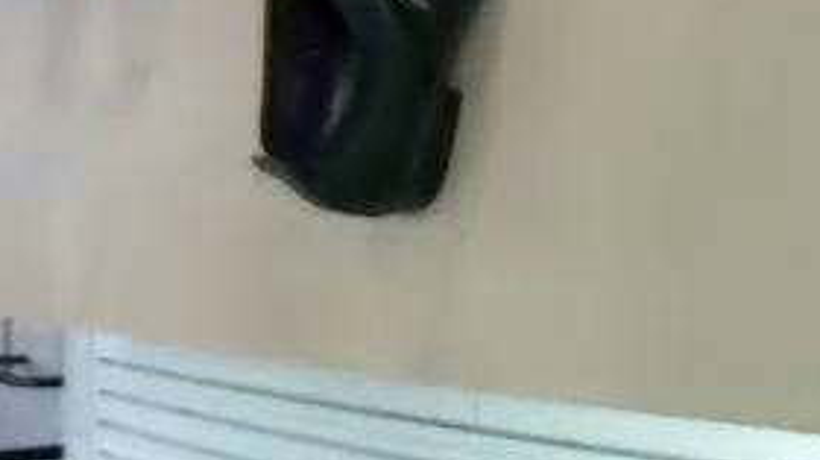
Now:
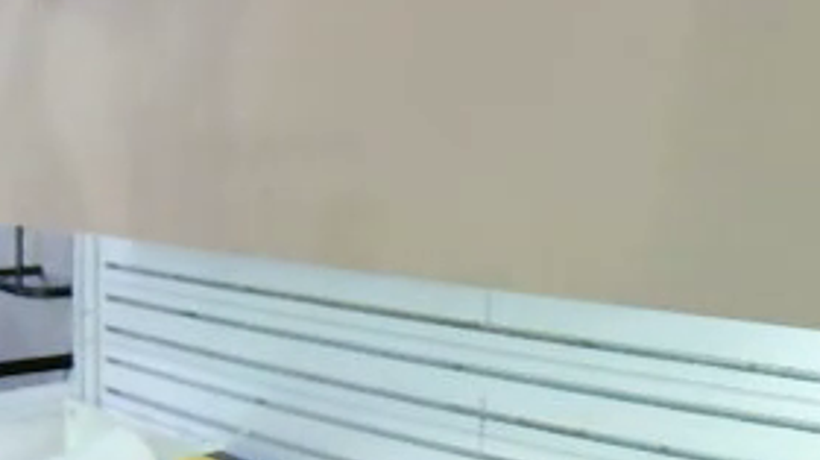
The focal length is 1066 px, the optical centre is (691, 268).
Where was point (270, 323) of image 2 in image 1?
[262, 421]
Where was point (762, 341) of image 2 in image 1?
[745, 441]
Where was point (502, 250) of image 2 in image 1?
[492, 354]
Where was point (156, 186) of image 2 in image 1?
[152, 284]
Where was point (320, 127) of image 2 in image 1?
[315, 232]
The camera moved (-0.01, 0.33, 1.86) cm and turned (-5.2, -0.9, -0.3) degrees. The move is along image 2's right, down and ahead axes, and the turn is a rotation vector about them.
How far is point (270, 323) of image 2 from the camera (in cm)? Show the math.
In image 1: (262, 421)
Lens distortion: too large to triangulate
Depth ~ 80.9 cm
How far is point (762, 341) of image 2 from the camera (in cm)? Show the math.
In image 1: (745, 441)
Lens distortion: small
Without the rotation = (745, 441) rotated by (5.2, 0.9, 0.3) degrees = (761, 343)
Disparity in y = 343 - 341 = 2 px, too small to triangulate
Depth ~ 62.3 cm
